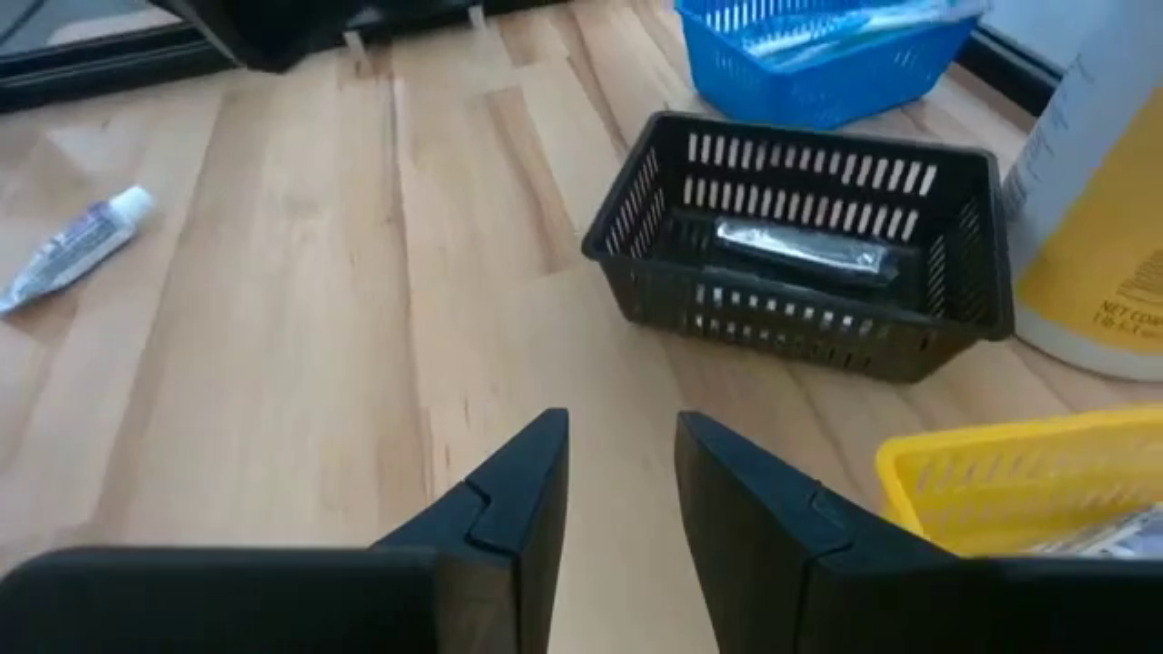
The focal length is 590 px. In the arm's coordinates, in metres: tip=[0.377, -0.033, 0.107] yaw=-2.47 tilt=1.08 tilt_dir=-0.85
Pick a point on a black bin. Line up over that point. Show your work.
Black bin: pixel (898, 193)
Going straight down, the gripper lands at: (644, 619)
Offset right in the image ≈ 0.134 m
Offset up in the image ≈ 0.175 m
Image right, in the arm's axes = (cos(yaw), sin(yaw)) = (cos(-2.47), sin(-2.47)) = (-0.783, -0.622)
Image up, in the arm's axes = (-sin(yaw), cos(yaw)) = (0.622, -0.783)
Move = offset right * image right + offset up * image up = 0.134 * (-0.783, -0.622) + 0.175 * (0.622, -0.783) = (0.004, -0.220) m
Goal = tip + move = (0.377, -0.033) + (0.004, -0.220) = (0.381, -0.253) m
Distance to move = sqrt(0.004^2 + (-0.220)^2) = 0.220 m
Lined up before the move (within 0.02 m)? 0.220 >= 0.02, so no
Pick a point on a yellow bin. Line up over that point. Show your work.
Yellow bin: pixel (1000, 487)
Going straight down, the gripper lands at: (644, 619)
Offset right in the image ≈ 0.114 m
Offset up in the image ≈ 0.027 m
Image right, in the arm's axes = (cos(yaw), sin(yaw)) = (cos(-2.47), sin(-2.47)) = (-0.783, -0.622)
Image up, in the arm's axes = (-sin(yaw), cos(yaw)) = (0.622, -0.783)
Move = offset right * image right + offset up * image up = 0.114 * (-0.783, -0.622) + 0.027 * (0.622, -0.783) = (-0.072, -0.092) m
Goal = tip + move = (0.377, -0.033) + (-0.072, -0.092) = (0.305, -0.125) m
Distance to move = sqrt((-0.072)^2 + (-0.092)^2) = 0.117 m
Lined up before the move (within 0.02 m)? 0.117 >= 0.02, so no
